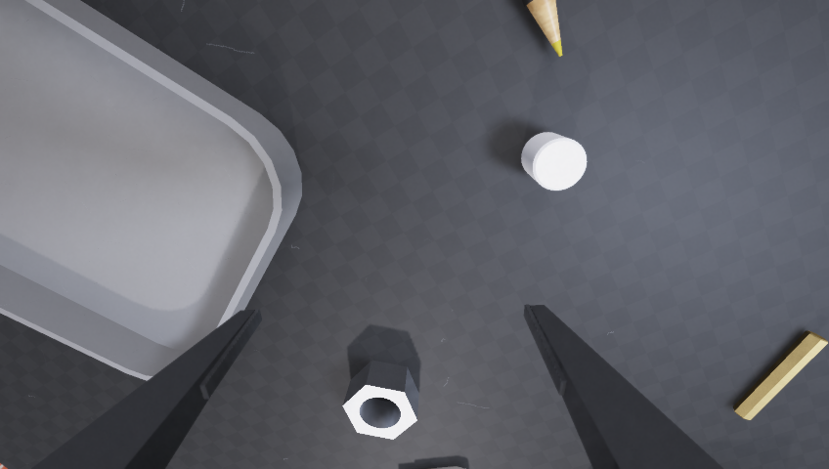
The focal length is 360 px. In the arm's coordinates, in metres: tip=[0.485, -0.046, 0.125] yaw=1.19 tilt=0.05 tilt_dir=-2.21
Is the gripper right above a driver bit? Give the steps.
Driver bit: pixel (779, 374)
Spot straight below the gripper: (411, 218)
Gap right in the image ~ 0.202 m
Gap up in the image ~ -0.090 m
Image right, in the arm's axes = (cos(yaw), sin(yaw)) = (cos(1.19), sin(1.19)) = (0.372, 0.928)
Image up, in the arm's axes = (-sin(yaw), cos(yaw)) = (-0.928, 0.372)
Move = gap right * image right + gap up * image up = 0.202 * (0.372, 0.928) + (-0.090) * (-0.928, 0.372) = (0.159, 0.154) m
Target = tip + move = (0.485, -0.046) + (0.159, 0.154) = (0.644, 0.108) m
Distance to move = sqrt(0.159**2 + 0.154**2) = 0.221 m
Lined up (within 0.02 m)? 0.221 >= 0.02, so no
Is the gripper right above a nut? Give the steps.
Nut: pixel (379, 410)
Spot straight below the gripper: (411, 218)
Gap right in the image ~ -0.023 m
Gap up in the image ~ -0.126 m
Image right, in the arm's axes = (cos(yaw), sin(yaw)) = (cos(1.19), sin(1.19)) = (0.372, 0.928)
Image up, in the arm's axes = (-sin(yaw), cos(yaw)) = (-0.928, 0.372)
Move = gap right * image right + gap up * image up = -0.023 * (0.372, 0.928) + (-0.126) * (-0.928, 0.372) = (0.108, -0.068) m
Target = tip + move = (0.485, -0.046) + (0.108, -0.068) = (0.593, -0.114) m
Distance to move = sqrt(0.108**2 + (-0.068)**2) = 0.128 m
Lined up (within 0.02 m)? 0.128 >= 0.02, so no
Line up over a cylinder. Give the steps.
Cylinder: pixel (553, 160)
Spot straight below the gripper: (411, 218)
Gap right in the image ~ 0.060 m
Gap up in the image ~ 0.033 m
Image right, in the arm's axes = (cos(yaw), sin(yaw)) = (cos(1.19), sin(1.19)) = (0.372, 0.928)
Image up, in the arm's axes = (-sin(yaw), cos(yaw)) = (-0.928, 0.372)
Move = gap right * image right + gap up * image up = 0.060 * (0.372, 0.928) + 0.033 * (-0.928, 0.372) = (-0.008, 0.068) m
Target = tip + move = (0.485, -0.046) + (-0.008, 0.068) = (0.477, 0.022) m
Distance to move = sqrt((-0.008)**2 + 0.068**2) = 0.068 m
Lined up before the move (within 0.02 m)? 0.068 >= 0.02, so no
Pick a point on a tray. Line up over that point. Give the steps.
Tray: pixel (128, 190)
Spot straight below the gripper: (411, 218)
Gap right in the image ~ -0.147 m
Gap up in the image ~ 0.017 m
Image right, in the arm's axes = (cos(yaw), sin(yaw)) = (cos(1.19), sin(1.19)) = (0.372, 0.928)
Image up, in the arm's axes = (-sin(yaw), cos(yaw)) = (-0.928, 0.372)
Move = gap right * image right + gap up * image up = -0.147 * (0.372, 0.928) + 0.017 * (-0.928, 0.372) = (-0.070, -0.130) m
Target = tip + move = (0.485, -0.046) + (-0.070, -0.130) = (0.415, -0.176) m
Distance to move = sqrt((-0.070)**2 + (-0.130)**2) = 0.148 m
Lined up before the move (within 0.02 m)? 0.148 >= 0.02, so no
